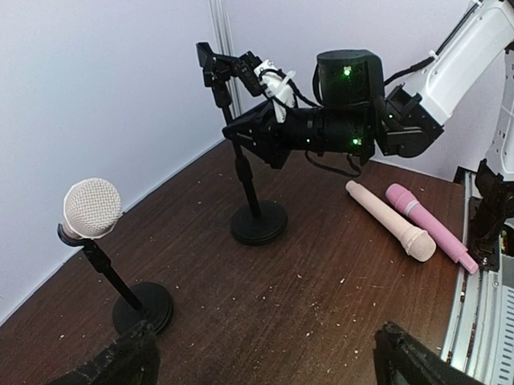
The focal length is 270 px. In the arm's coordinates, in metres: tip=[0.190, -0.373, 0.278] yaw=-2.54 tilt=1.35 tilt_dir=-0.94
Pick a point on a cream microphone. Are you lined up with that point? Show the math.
Cream microphone: at (385, 215)
Going straight down, the gripper lands: below the image
Error right in the image ≈ 0.189 m
Error up in the image ≈ 0.308 m
Image right, in the arm's axes = (cos(yaw), sin(yaw)) = (cos(-2.54), sin(-2.54)) = (-0.824, -0.566)
Image up, in the arm's axes = (-sin(yaw), cos(yaw)) = (0.566, -0.824)
Move = error right × image right + error up × image up = 0.189 × (-0.824, -0.566) + 0.308 × (0.566, -0.824) = (0.019, -0.361) m
New position = tip + move = (0.190, -0.373) + (0.019, -0.361) = (0.209, -0.734) m
Distance to move = √(0.019² + (-0.361)²) = 0.361 m
Lined up (within 0.02 m)? 0.361 ≥ 0.02, so no
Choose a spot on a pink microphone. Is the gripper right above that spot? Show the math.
Pink microphone: at (430, 226)
Going straight down, the gripper lands: below the image
Error right in the image ≈ 0.264 m
Error up in the image ≈ 0.268 m
Image right, in the arm's axes = (cos(yaw), sin(yaw)) = (cos(-2.54), sin(-2.54)) = (-0.824, -0.566)
Image up, in the arm's axes = (-sin(yaw), cos(yaw)) = (0.566, -0.824)
Move = error right × image right + error up × image up = 0.264 × (-0.824, -0.566) + 0.268 × (0.566, -0.824) = (-0.066, -0.370) m
New position = tip + move = (0.190, -0.373) + (-0.066, -0.370) = (0.124, -0.743) m
Distance to move = √((-0.066)² + (-0.370)²) = 0.376 m
Lined up (within 0.02 m)? 0.376 ≥ 0.02, so no
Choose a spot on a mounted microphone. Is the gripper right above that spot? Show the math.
Mounted microphone: at (91, 208)
Going straight down, the gripper lands: below the image
Error right in the image ≈ -0.131 m
Error up in the image ≈ 0.094 m
Image right, in the arm's axes = (cos(yaw), sin(yaw)) = (cos(-2.54), sin(-2.54)) = (-0.824, -0.566)
Image up, in the arm's axes = (-sin(yaw), cos(yaw)) = (0.566, -0.824)
Move = error right × image right + error up × image up = -0.131 × (-0.824, -0.566) + 0.094 × (0.566, -0.824) = (0.161, -0.003) m
New position = tip + move = (0.190, -0.373) + (0.161, -0.003) = (0.351, -0.376) m
Distance to move = √(0.161² + (-0.003)²) = 0.161 m
Lined up (within 0.02 m)? 0.161 ≥ 0.02, so no
